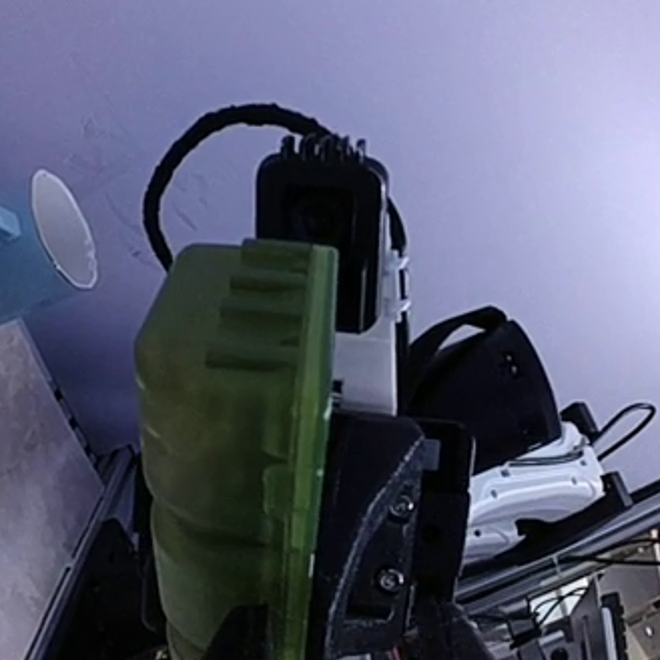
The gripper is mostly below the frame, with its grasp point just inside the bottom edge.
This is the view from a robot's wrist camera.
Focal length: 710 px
how far is the mug off the gripper centerline, left or right, in centimeters? A rough figure will do. Digits only. Count left as positive. 19
Still short of the mug after the jaws advance 17 cm straight ahead? (Y/N) Y
